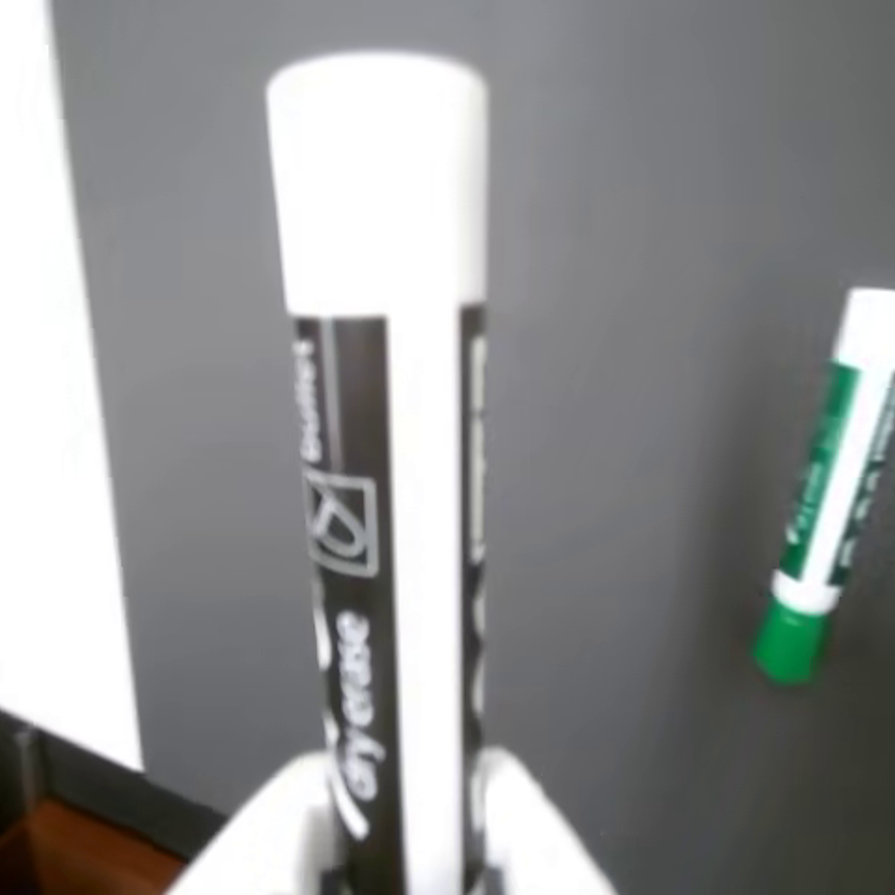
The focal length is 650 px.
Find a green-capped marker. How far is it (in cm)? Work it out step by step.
Location: (839, 481)
Endpoints: (771, 677), (894, 290)
Apparent size = √((894 - 771)² + (677 - 290)²) = 406 px
Physical size ≈ 10.9 cm
Depth = focal length × physical size / apparent size = 650 × 10.9 / 406 = 17.5 cm
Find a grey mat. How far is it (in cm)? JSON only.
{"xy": [644, 185], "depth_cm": 18.4}
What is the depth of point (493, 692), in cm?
25.7
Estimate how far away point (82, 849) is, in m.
1.57
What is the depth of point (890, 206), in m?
0.16
